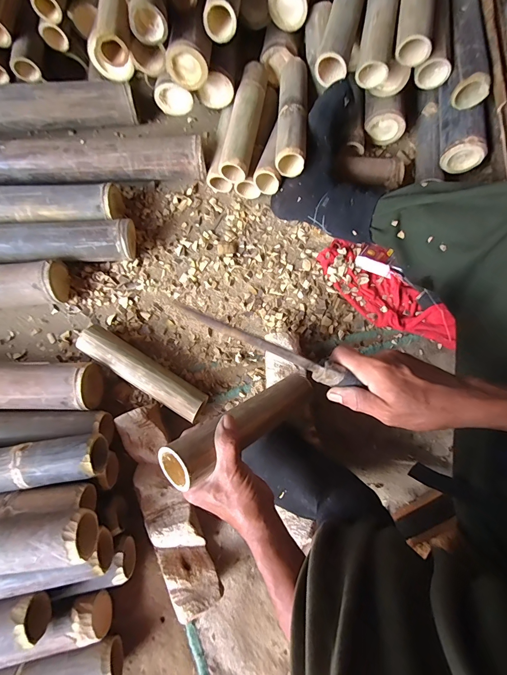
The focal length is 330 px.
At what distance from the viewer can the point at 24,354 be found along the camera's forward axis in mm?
600

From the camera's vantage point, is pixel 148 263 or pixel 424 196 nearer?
pixel 424 196

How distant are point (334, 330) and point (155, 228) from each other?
0.404 metres

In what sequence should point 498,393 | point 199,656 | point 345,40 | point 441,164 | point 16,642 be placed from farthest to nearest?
point 441,164, point 345,40, point 199,656, point 16,642, point 498,393

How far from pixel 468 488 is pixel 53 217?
75.6cm

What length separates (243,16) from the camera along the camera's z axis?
0.642 metres

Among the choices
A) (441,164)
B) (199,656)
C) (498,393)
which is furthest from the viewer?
(441,164)

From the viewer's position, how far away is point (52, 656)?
449 millimetres

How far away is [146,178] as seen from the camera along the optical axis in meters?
0.655

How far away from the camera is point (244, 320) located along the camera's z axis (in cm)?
62.6

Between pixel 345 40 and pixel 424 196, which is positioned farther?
pixel 345 40

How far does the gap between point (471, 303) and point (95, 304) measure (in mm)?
622

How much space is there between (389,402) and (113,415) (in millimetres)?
444

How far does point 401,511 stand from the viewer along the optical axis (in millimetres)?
540

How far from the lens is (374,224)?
21.31 inches

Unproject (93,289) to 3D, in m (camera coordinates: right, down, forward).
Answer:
(-0.302, -0.091, 0.626)

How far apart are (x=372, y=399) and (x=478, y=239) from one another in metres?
0.287

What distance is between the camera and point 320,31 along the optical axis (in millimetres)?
613

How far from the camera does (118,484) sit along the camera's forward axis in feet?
1.728

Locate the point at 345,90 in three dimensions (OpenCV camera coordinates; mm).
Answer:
(157, -424, 567)

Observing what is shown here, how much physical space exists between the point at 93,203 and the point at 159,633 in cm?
71.4

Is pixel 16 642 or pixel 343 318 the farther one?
pixel 343 318

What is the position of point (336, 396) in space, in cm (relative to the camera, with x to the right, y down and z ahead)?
(9.4, 6.7, 37.4)
